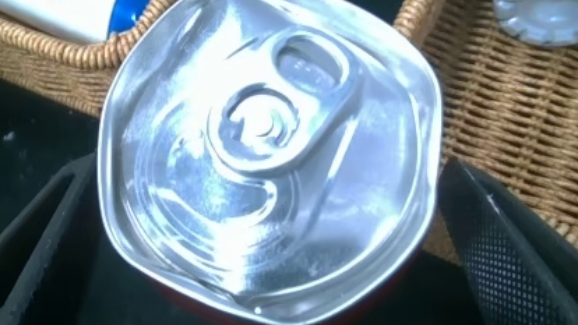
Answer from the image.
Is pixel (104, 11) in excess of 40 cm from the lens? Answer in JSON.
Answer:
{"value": false}
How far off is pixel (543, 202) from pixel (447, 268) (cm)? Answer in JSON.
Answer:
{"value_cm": 5.0}
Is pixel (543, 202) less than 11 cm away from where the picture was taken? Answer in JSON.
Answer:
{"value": false}
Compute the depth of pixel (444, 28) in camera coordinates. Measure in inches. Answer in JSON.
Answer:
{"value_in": 9.3}
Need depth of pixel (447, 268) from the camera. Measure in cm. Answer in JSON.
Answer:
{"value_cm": 19.9}
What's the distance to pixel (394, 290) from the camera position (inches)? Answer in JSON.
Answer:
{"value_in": 7.7}
